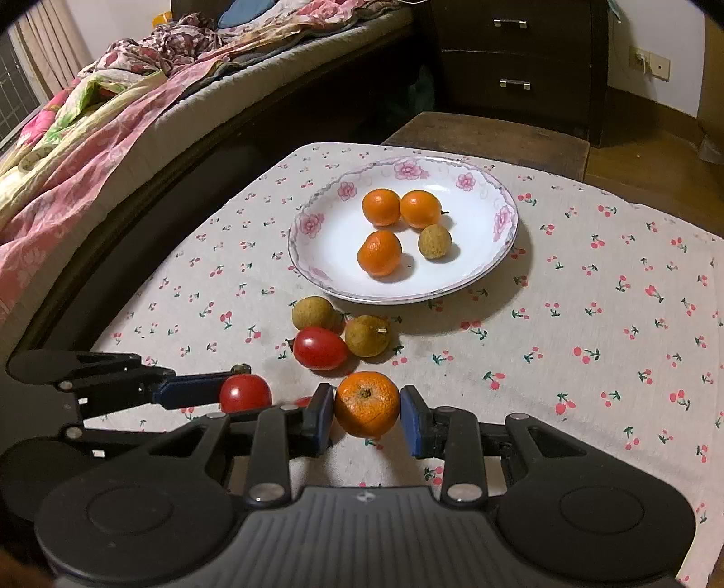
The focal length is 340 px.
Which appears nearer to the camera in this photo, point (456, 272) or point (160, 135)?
point (456, 272)

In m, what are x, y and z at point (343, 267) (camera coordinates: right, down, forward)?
(-0.018, -0.038, 0.270)

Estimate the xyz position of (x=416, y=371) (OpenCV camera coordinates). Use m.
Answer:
(0.033, 0.036, 0.212)

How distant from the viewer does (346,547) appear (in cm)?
4.2

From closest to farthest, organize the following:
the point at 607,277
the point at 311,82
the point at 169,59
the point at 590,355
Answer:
the point at 590,355
the point at 607,277
the point at 311,82
the point at 169,59

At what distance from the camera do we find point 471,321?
0.224 metres

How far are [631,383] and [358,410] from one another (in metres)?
0.177

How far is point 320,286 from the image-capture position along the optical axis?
0.740 feet

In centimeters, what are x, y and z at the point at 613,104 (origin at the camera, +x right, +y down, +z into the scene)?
(94.0, -79.8, 82.3)

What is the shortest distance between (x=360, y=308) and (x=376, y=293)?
0.057 ft

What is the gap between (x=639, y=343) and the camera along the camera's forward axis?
6.93 inches

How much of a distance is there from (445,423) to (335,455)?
11.2cm

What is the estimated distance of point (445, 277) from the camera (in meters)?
0.243

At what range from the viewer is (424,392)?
20.3cm

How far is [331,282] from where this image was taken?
0.248 meters

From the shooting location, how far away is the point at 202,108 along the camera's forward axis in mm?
363

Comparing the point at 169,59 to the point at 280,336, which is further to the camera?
the point at 169,59

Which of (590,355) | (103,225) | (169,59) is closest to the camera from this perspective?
(590,355)

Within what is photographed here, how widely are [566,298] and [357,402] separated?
17.4cm

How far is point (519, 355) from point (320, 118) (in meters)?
0.576

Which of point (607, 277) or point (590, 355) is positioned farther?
point (607, 277)

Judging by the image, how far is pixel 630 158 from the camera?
0.697 meters

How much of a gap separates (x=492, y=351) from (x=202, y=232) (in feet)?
1.147
